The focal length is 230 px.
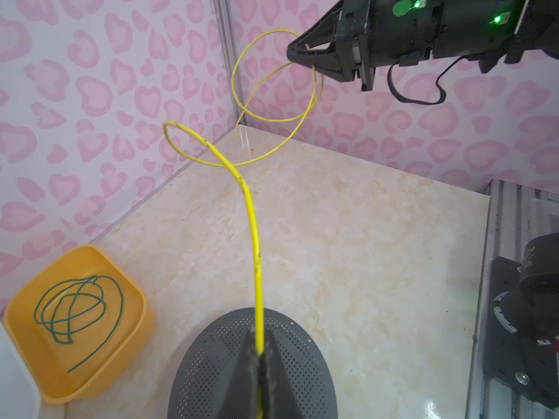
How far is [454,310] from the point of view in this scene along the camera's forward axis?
15.94 inches

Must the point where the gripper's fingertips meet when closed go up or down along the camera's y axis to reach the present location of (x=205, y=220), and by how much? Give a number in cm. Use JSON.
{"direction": "up", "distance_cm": 2.6}

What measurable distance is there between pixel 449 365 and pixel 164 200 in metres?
0.64

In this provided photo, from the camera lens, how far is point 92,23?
1.377 ft

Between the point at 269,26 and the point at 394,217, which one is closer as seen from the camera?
the point at 394,217

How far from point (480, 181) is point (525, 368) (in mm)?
399

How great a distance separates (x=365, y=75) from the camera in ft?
0.92

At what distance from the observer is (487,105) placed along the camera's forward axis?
521mm

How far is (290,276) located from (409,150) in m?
0.46

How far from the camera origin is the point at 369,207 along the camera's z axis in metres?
0.55

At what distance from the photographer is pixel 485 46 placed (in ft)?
0.73

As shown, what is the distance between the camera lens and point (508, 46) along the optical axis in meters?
0.21

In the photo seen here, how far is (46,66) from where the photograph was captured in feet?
1.26

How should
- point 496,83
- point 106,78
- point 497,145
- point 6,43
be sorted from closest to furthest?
1. point 6,43
2. point 106,78
3. point 496,83
4. point 497,145

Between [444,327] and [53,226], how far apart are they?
2.480 ft

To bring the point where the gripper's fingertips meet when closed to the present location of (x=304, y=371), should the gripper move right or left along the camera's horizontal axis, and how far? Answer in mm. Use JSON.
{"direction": "right", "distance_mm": 40}

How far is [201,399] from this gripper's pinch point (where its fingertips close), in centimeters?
26.0

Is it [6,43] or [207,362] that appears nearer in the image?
[207,362]

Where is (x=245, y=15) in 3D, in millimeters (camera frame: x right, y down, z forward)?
(-97, -499, 639)

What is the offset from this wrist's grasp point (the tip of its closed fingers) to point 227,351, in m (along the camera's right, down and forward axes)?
(-0.061, 0.127, 0.216)

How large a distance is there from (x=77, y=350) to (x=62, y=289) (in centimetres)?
12.6

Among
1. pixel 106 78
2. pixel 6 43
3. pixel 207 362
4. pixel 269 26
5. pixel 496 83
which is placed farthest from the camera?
pixel 269 26

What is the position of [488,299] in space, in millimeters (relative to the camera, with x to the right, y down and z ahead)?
(328, 133, 406)

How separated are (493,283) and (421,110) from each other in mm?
367

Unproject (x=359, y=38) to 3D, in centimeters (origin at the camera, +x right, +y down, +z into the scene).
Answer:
(7.4, -15.1, 23.0)

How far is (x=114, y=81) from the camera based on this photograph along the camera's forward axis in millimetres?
480

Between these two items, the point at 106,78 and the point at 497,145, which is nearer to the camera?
the point at 106,78
